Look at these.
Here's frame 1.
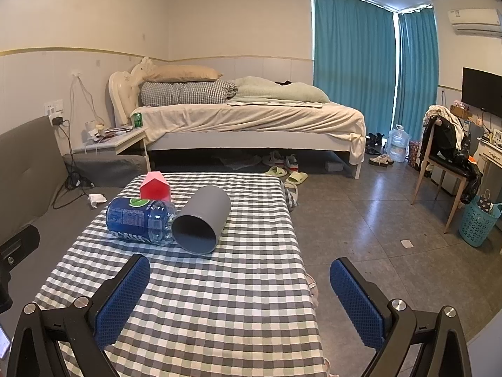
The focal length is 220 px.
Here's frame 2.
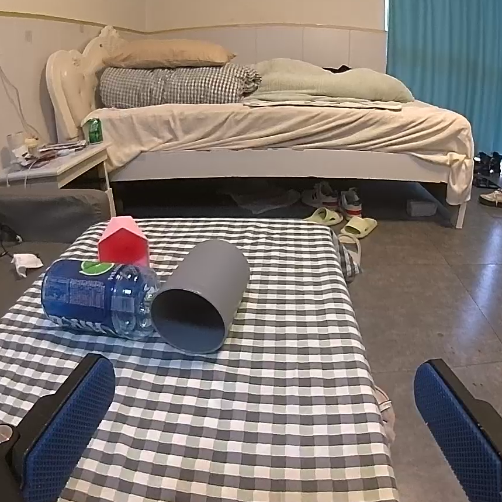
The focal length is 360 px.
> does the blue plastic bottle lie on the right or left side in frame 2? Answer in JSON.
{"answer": "left"}
